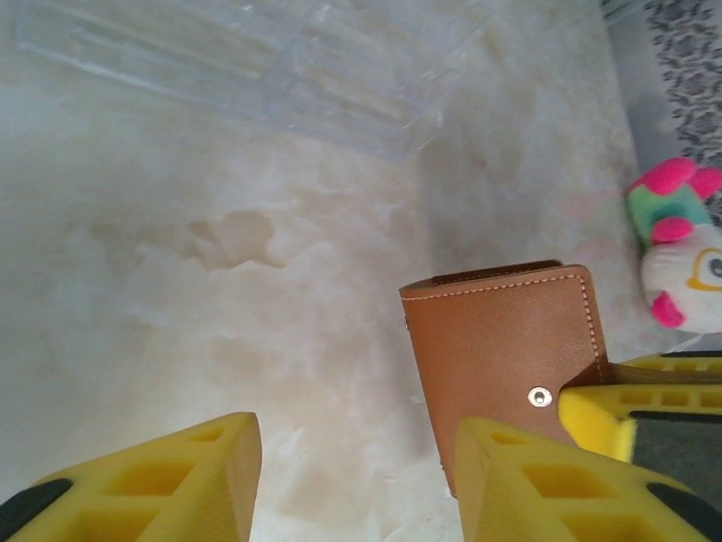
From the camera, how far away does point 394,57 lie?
0.971 feet

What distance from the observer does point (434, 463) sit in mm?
242

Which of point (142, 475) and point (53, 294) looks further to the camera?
point (53, 294)

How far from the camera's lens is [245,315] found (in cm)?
19.0

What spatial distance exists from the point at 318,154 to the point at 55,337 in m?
0.15

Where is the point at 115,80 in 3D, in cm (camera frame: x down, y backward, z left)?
(-7.7, -17.6, 9.5)

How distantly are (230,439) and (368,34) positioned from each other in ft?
0.91

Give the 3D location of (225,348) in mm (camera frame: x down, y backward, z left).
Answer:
(30, -181, 53)

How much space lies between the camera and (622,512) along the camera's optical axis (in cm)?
5.8

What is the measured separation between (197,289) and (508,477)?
145 mm

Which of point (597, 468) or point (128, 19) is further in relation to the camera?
point (128, 19)

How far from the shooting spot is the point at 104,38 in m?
0.18

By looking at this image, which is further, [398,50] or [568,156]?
[568,156]

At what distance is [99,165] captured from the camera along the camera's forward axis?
0.17m

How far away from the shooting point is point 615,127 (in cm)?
56.8

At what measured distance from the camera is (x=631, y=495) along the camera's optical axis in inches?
2.39

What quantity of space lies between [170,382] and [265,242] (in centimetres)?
7.3

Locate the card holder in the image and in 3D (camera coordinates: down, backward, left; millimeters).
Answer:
(502, 339), at (26, -181, -61)
